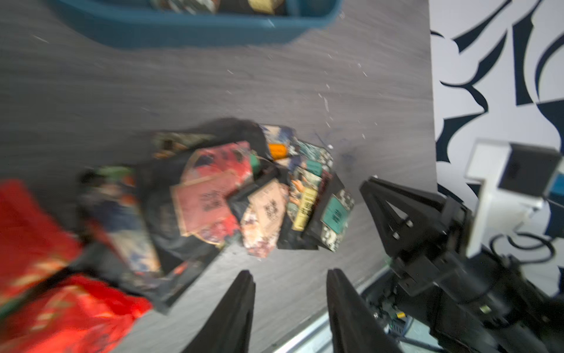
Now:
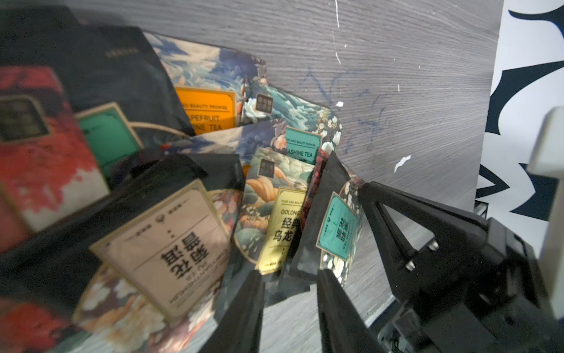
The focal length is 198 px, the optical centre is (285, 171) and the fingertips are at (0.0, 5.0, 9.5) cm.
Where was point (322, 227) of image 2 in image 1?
[325, 211]
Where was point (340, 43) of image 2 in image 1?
[329, 117]
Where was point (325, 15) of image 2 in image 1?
[321, 105]
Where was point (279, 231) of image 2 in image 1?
[303, 208]
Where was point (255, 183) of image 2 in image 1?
[295, 182]
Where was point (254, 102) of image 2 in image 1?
[292, 147]
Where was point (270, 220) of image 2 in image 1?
[300, 201]
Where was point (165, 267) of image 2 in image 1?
[264, 211]
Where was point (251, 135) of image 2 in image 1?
[293, 161]
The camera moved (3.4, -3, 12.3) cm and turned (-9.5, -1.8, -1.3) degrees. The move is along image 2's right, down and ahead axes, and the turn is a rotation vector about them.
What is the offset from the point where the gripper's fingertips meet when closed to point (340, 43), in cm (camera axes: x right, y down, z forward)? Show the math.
In image 1: (329, 117)
Lens distortion: small
Without the rotation = (329, 117) rotated by (9.5, 1.8, 1.3) degrees = (340, 80)
Parallax in y = 80 − 43 = 37 px
Pixels from centre = 80 − 171 = -91 px
Depth = (focal length × move down − pixels from centre × move ahead) ÷ parallax = (198 × (-3) − (-91) × 12.3) ÷ 37 = (-594 − (-1119.3)) ÷ 37 = 525.3 ÷ 37 = 14.2 cm
Right of the camera ≈ 3.9 cm
Down from the camera ≈ -8.5 cm
From the fingertips = (right, down, depth) − fingertips = (3.9, -8.5, 14.2) − (0.0, 5.0, 9.5) = (3.9, -13.5, 4.7) cm
Would the fingertips close on that exact spot? no
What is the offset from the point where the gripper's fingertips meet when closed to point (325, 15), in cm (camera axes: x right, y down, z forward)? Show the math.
In image 1: (321, 105)
Lens distortion: small
Without the rotation = (321, 105) rotated by (9.5, 1.8, 1.3) degrees = (332, 66)
Parallax in y = 66 − 15 = 51 px
Pixels from centre = 66 − 171 = -105 px
Depth = (focal length × move down − pixels from centre × move ahead) ÷ parallax = (198 × (-3) − (-105) × 12.3) ÷ 51 = (-594 − (-1291.5)) ÷ 51 = 697.5 ÷ 51 = 13.7 cm
Right of the camera ≈ 2.8 cm
Down from the camera ≈ -10.2 cm
From the fingertips = (right, down, depth) − fingertips = (2.8, -10.2, 13.7) − (0.0, 5.0, 9.5) = (2.8, -15.2, 4.2) cm
Would the fingertips close on that exact spot? no
